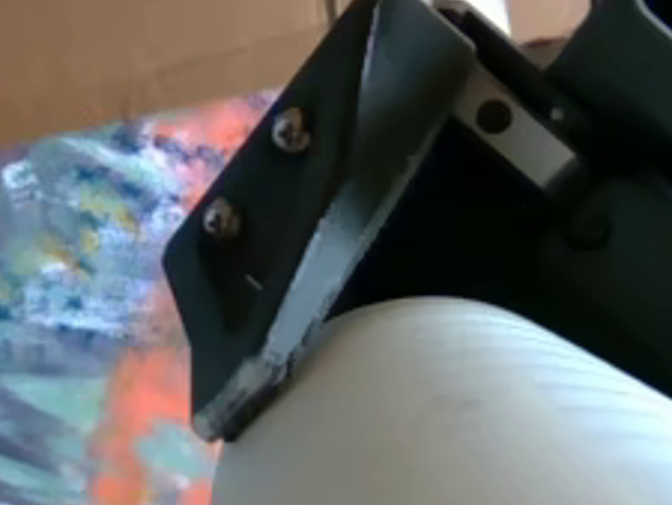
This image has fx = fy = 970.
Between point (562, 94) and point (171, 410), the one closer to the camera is point (562, 94).
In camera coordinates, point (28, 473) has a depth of 108 centimeters.
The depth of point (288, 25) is 88 centimeters.
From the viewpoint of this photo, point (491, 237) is 19 centimeters away.
